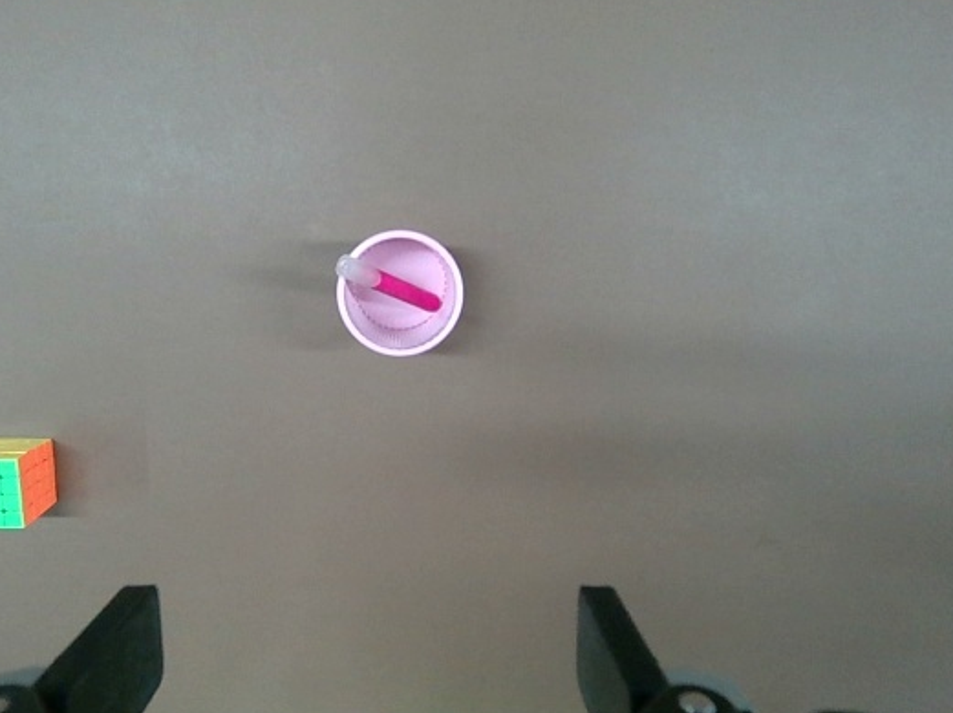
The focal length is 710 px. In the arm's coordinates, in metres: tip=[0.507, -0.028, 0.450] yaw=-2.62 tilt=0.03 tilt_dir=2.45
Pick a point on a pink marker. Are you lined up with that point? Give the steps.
Pink marker: at (396, 284)
Spot straight below the gripper: (398, 378)
Offset right in the picture ≈ 0.000 m
Offset up in the picture ≈ 0.081 m
Picture right, in the arm's axes = (cos(yaw), sin(yaw)) = (cos(-2.62), sin(-2.62)) = (-0.867, -0.498)
Picture up, in the arm's axes = (-sin(yaw), cos(yaw)) = (0.498, -0.867)
Move = offset right × picture right + offset up × picture up = 0.000 × (-0.867, -0.498) + 0.081 × (0.498, -0.867) = (0.040, -0.070) m
Target = tip + move = (0.507, -0.028) + (0.040, -0.070) = (0.547, -0.098) m
Distance to move = √(0.040² + (-0.070)²) = 0.081 m
Lined up (within 0.02 m)? 0.081 ≥ 0.02, so no
